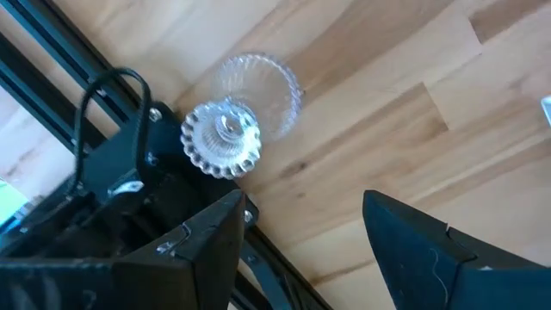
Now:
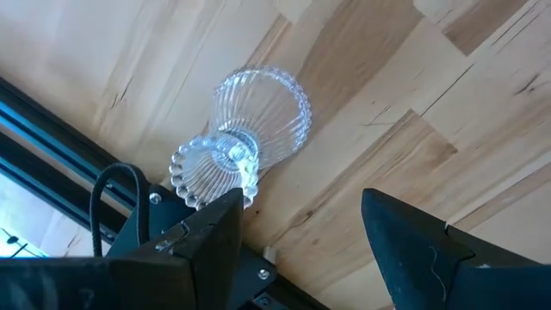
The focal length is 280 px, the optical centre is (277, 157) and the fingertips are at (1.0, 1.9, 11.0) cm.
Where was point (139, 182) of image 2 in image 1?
[144, 100]
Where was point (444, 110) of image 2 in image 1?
[448, 90]
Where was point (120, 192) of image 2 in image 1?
[113, 101]
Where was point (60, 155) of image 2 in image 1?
[53, 47]
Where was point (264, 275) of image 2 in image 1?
[248, 217]
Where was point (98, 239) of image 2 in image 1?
[80, 160]
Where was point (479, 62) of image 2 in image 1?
[488, 52]
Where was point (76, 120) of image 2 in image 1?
[76, 12]
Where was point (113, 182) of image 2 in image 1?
[106, 89]
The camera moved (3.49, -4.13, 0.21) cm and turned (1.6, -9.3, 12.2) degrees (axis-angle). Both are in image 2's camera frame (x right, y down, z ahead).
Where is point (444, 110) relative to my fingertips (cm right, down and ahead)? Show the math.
Match in image 1: (448, 90)
Lens distortion: small
Corrected for the turn = (448, 90) rotated by (-1.6, 9.3, -12.2) degrees = (495, 47)
Shift in y = 47 - 110 = -63 px
Pixels from centre = 47 - 157 = -110 px
Depth = (focal length × move down - pixels from centre × move ahead) / shift = (280 × (-4.13) - (-110) × 0.21) / (-63) = (-1156.4 - (-23.1)) / (-63) = -1133.3 / (-63) = 18.0 cm
Right of the camera ≈ 10.9 cm
Down from the camera ≈ -3.0 cm
From the fingertips = (right, down, depth) - fingertips = (10.9, -3.0, 18.0) - (1.0, 1.9, 11.0) = (9.9, -4.9, 7.0) cm
If I closed now, would that point be between the fingertips? no
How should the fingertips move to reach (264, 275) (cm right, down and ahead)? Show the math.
Match in image 1: (248, 217)
Lens distortion: small
Corrected for the turn = (248, 217) rotated by (-1.6, 9.3, -12.2) degrees = (307, 225)
Shift in y = 225 - 275 = -50 px
Pixels from centre = 225 - 157 = 68 px
Depth = (focal length × move down - pixels from centre × move ahead) / shift = (280 × (-4.13) - 68 × 0.21) / (-50) = (-1156.4 - 14.28) / (-50) = -1170.68 / (-50) = 23.4 cm
Right of the camera = (x - centre x) × depth / focal length = (264 - 277) × 23.4 / 280 = -1.1 cm
Down from the camera = (y - centre y) × depth / focal length = (275 - 157) × 23.4 / 280 = 9.9 cm
From the fingertips = (right, down, depth) - fingertips = (-1.1, 9.9, 23.4) - (1.0, 1.9, 11.0) = (-2.1, 8.0, 12.4) cm
If I closed now, would that point be between the fingertips? no
